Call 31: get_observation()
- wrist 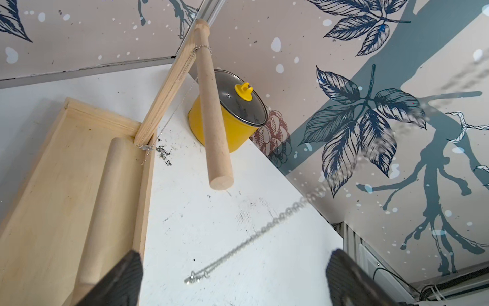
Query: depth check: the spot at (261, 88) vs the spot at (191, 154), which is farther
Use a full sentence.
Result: Ranking the spot at (261, 88) and the spot at (191, 154) by depth, the farther comes out as the spot at (261, 88).
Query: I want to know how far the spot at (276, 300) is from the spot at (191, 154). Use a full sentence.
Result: The spot at (276, 300) and the spot at (191, 154) sit about 30.7 cm from each other.
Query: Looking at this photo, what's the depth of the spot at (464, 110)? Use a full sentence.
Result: The camera sees the spot at (464, 110) at a depth of 50.9 cm.
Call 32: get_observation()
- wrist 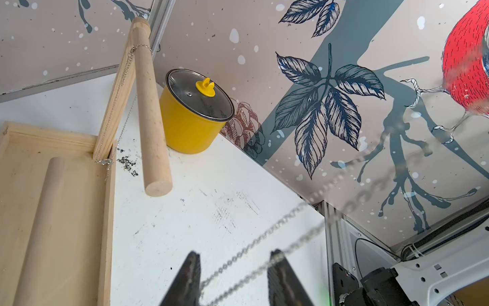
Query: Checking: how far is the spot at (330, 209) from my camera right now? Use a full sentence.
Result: The estimated depth of the spot at (330, 209) from the camera is 76.2 cm.
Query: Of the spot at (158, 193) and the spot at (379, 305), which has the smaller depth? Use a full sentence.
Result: Weighing the spot at (158, 193) against the spot at (379, 305) for camera distance, the nearer is the spot at (158, 193).
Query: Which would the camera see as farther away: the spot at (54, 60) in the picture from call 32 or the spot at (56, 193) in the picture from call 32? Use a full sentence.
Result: Comparing the spot at (54, 60) in the picture from call 32 with the spot at (56, 193) in the picture from call 32, the object at greater depth is the spot at (54, 60) in the picture from call 32.
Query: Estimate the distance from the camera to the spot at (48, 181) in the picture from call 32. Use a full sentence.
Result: The camera is separated from the spot at (48, 181) in the picture from call 32 by 20.1 cm.
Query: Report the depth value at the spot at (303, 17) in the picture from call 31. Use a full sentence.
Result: The camera sees the spot at (303, 17) in the picture from call 31 at a depth of 55.5 cm.
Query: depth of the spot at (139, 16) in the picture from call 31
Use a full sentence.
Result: The camera sees the spot at (139, 16) in the picture from call 31 at a depth of 49.3 cm.
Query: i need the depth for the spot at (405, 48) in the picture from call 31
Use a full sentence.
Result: From the look of it, the spot at (405, 48) in the picture from call 31 is 49.7 cm from the camera.
